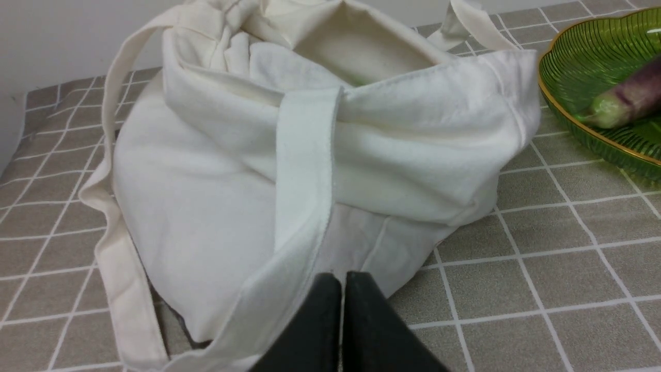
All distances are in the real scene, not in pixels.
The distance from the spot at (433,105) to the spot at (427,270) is five inches.
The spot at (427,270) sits eleven inches from the camera.
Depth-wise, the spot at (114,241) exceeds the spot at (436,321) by three inches.
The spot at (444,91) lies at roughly eight inches from the camera.
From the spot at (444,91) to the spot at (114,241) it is ten inches.
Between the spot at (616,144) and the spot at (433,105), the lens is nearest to the spot at (433,105).
